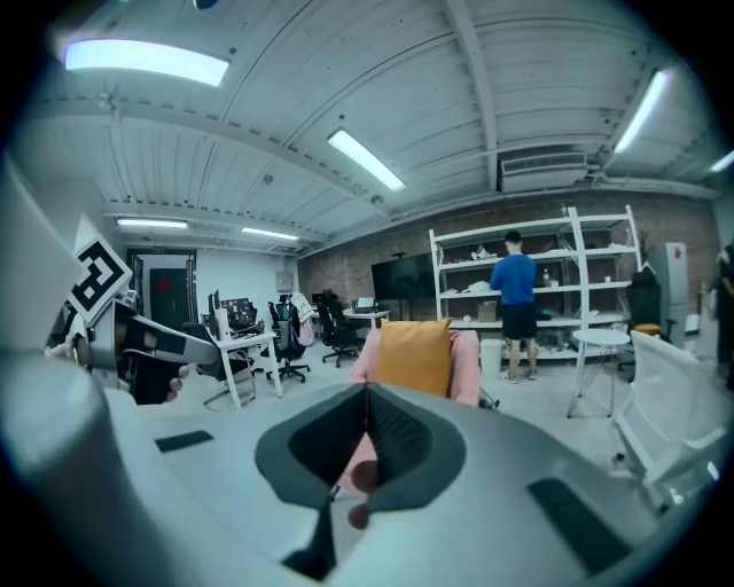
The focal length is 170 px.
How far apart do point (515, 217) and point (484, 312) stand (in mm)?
1697

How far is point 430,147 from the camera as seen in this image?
1714 mm

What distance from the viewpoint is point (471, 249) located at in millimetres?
2621

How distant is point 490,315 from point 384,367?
198.3 centimetres

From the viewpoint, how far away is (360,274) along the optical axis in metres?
4.058

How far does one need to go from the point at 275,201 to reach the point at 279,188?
396 millimetres

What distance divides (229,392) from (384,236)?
3845mm

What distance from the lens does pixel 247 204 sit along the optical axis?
2506 mm

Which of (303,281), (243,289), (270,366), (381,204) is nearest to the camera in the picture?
(270,366)

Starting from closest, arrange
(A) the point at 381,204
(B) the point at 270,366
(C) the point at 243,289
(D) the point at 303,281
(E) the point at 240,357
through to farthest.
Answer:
(E) the point at 240,357 < (B) the point at 270,366 < (A) the point at 381,204 < (C) the point at 243,289 < (D) the point at 303,281

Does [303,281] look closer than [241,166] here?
No

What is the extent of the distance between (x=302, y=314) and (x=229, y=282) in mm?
3637

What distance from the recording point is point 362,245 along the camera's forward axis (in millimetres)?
4007

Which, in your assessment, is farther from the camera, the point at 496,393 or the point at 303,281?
the point at 303,281

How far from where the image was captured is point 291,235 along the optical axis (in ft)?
11.491

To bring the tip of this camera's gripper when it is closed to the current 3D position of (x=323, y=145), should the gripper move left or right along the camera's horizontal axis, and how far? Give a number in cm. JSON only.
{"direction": "left", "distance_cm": 53.3}

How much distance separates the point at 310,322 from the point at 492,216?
3.316m

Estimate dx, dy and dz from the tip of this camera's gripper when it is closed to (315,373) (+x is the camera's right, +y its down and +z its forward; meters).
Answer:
(-0.807, 1.092, 2.318)

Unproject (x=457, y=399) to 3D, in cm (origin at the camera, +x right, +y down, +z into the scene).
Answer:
(36.5, 43.2, 62.5)

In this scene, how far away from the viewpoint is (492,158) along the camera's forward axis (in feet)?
5.161

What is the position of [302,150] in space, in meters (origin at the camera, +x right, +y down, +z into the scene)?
(-0.819, -1.765, 1.646)

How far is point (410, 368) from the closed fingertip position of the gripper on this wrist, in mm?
724

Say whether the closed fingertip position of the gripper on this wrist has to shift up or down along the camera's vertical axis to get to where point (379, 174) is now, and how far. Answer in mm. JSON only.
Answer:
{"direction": "up", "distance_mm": 1488}

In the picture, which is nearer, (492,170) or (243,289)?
(492,170)

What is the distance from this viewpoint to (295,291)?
5643mm

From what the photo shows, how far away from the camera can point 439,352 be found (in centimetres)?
73.1

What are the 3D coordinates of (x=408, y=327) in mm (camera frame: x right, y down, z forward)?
(195, 153, 857)
